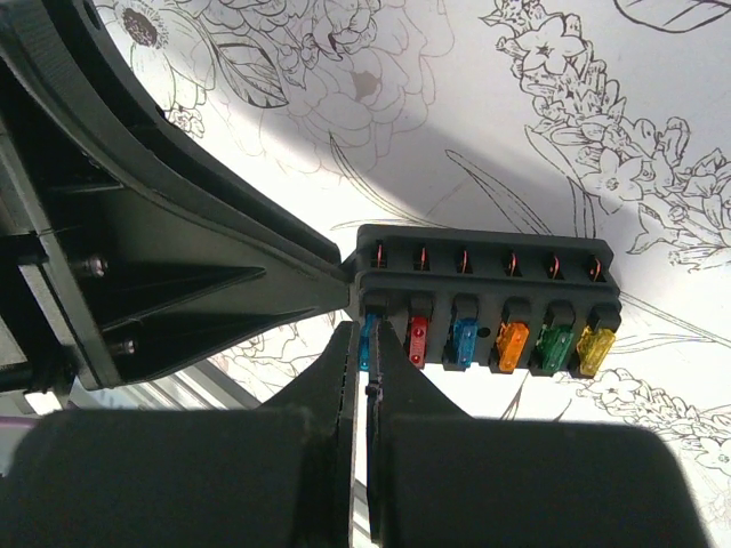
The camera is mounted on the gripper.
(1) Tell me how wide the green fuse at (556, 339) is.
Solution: about 1 cm
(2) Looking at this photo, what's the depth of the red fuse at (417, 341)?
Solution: about 15 cm
